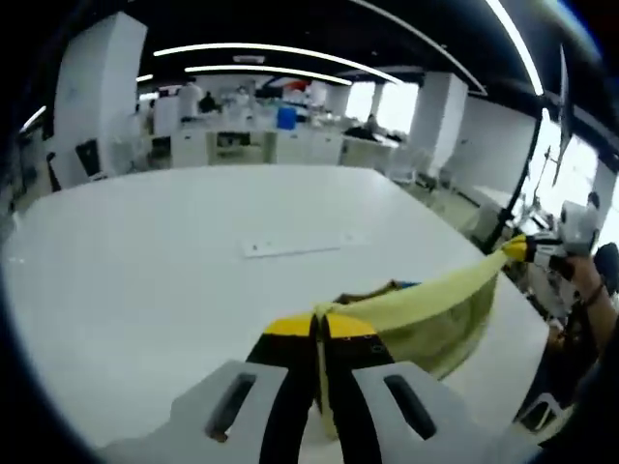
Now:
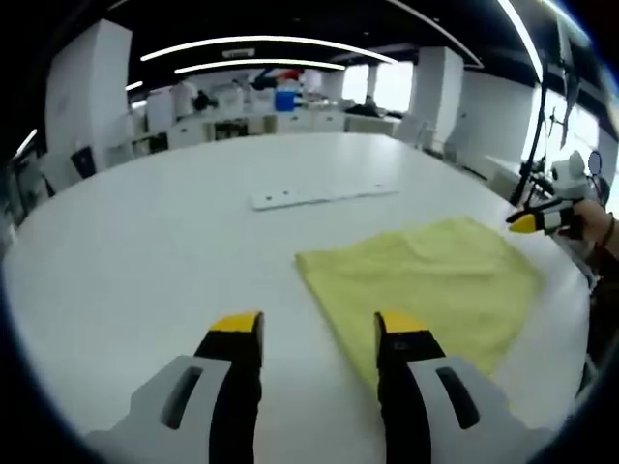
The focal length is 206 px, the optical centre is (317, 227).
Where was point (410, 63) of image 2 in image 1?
[415, 85]
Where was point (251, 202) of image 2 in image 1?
[241, 250]
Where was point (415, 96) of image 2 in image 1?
[417, 119]
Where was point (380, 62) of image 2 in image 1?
[386, 81]
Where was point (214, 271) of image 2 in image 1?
[215, 306]
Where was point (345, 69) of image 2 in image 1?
[352, 84]
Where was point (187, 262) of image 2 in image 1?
[195, 297]
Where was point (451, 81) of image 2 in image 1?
[453, 107]
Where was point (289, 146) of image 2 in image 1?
[281, 183]
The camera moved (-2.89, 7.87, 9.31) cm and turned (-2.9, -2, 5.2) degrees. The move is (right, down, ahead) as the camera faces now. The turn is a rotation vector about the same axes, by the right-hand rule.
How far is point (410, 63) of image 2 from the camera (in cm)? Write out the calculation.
In image 1: (415, 85)
Lens distortion: too large to triangulate
Depth ≈ 364.8 cm
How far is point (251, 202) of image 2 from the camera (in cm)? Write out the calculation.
In image 1: (241, 250)
Lens distortion: small
Corrected for the turn = (241, 250) rotated by (2.9, 2, -5.2) degrees = (251, 246)
Parallax in y = 246 − 202 = 44 px
Pixels from centre = 246 − 227 = 19 px
Depth = (focal length × move down − pixels from centre × move ahead) / parallax = (206 × 7.87 − 19 × 9.31) / 44 = (1621.22 − 176.89) / 44 = 1444.33 / 44 = 32.8 cm
